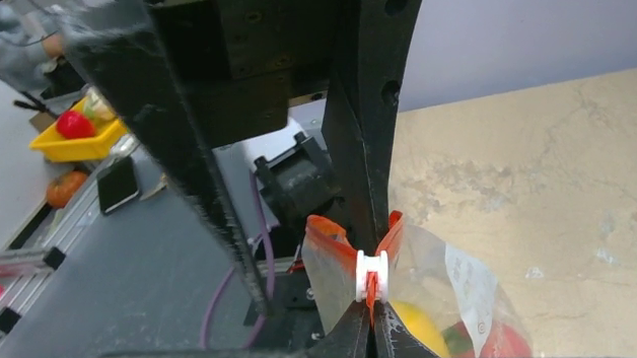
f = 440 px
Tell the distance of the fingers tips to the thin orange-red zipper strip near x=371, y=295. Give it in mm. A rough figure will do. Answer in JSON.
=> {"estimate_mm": 16}
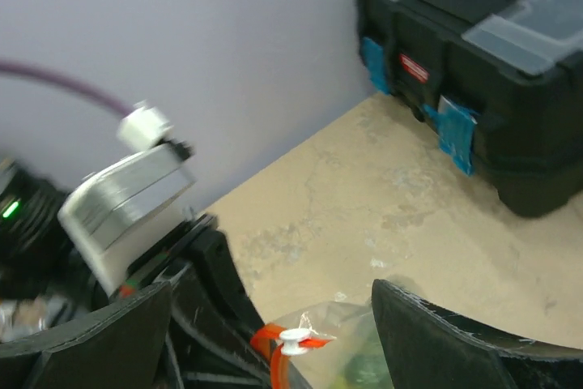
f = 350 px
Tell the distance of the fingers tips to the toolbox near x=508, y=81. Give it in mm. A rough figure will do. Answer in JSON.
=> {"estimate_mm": 299}
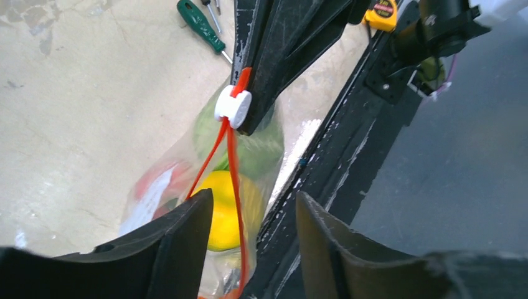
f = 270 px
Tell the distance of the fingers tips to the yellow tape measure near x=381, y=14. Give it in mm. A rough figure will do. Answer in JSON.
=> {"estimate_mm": 446}
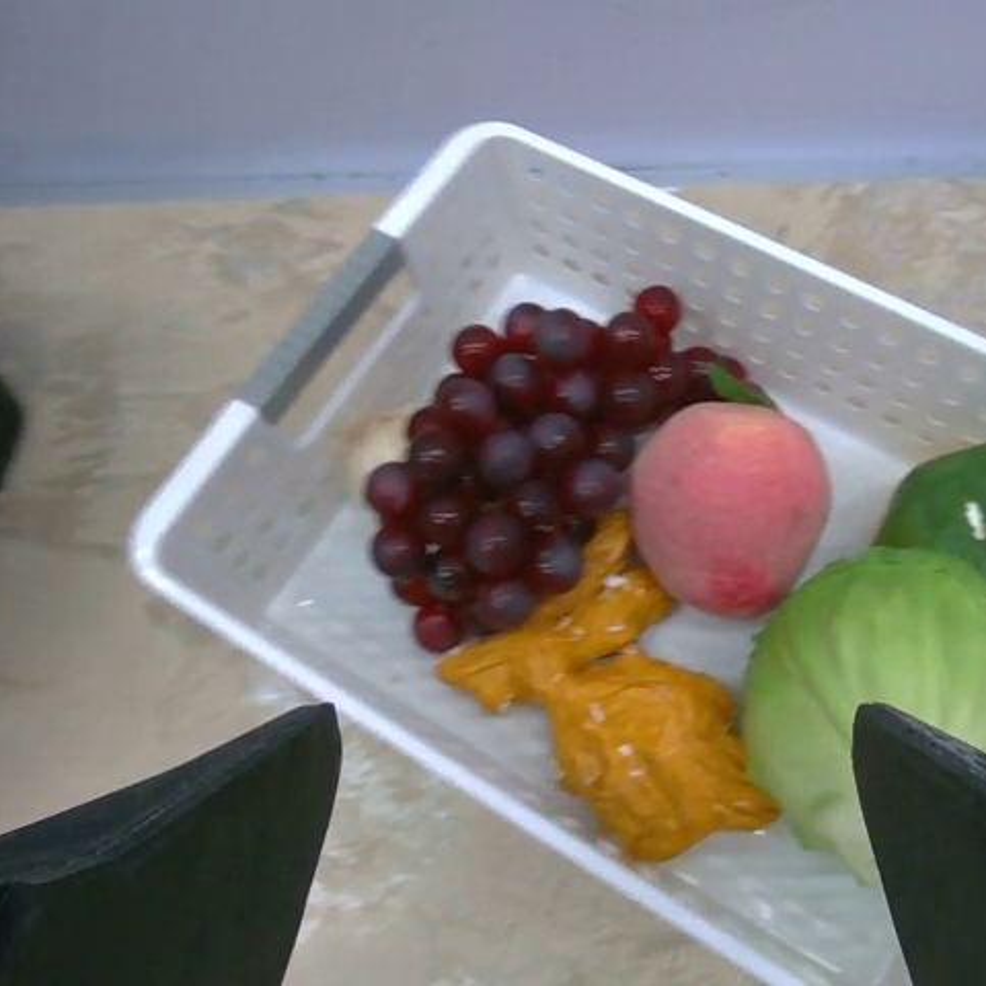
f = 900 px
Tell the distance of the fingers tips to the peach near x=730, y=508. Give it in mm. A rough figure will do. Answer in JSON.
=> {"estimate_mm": 159}
